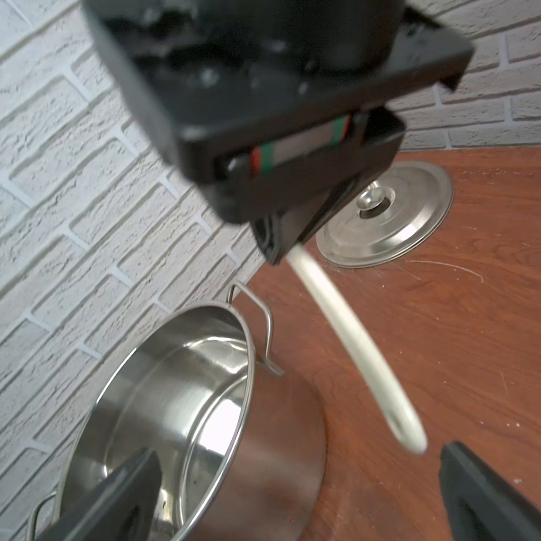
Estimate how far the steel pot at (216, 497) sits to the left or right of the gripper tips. Probably 0.064 m left.
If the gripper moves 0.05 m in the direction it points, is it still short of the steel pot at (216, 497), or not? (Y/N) Y
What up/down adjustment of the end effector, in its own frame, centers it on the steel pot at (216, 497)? It's 0.147 m down.
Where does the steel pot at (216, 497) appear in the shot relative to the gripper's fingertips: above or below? The steel pot at (216, 497) appears below the gripper's fingertips in the shot.
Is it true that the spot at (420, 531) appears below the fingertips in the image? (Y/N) Y.
